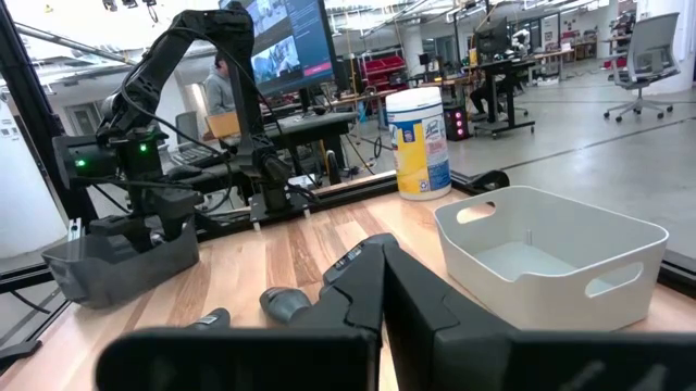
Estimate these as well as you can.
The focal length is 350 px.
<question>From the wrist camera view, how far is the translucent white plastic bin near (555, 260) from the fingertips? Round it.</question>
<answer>My estimate: 40 centimeters.</answer>
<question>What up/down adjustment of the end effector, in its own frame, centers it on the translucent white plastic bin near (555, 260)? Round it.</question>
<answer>Move 16 centimeters down.</answer>
